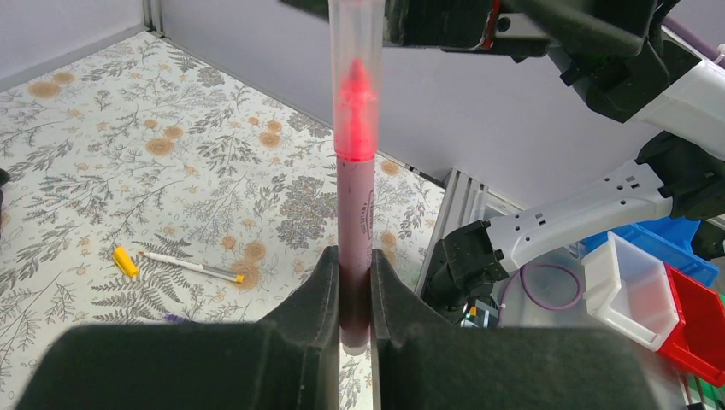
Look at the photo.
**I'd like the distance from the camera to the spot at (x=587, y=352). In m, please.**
approx. 0.033 m

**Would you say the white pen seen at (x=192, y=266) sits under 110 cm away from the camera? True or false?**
true

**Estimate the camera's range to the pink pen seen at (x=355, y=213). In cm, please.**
approx. 10.8 cm

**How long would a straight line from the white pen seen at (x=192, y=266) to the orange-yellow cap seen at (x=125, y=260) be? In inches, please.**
approx. 3.1 in

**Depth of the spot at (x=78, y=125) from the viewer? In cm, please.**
approx. 56.0 cm

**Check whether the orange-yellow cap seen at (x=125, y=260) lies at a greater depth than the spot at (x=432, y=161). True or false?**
false

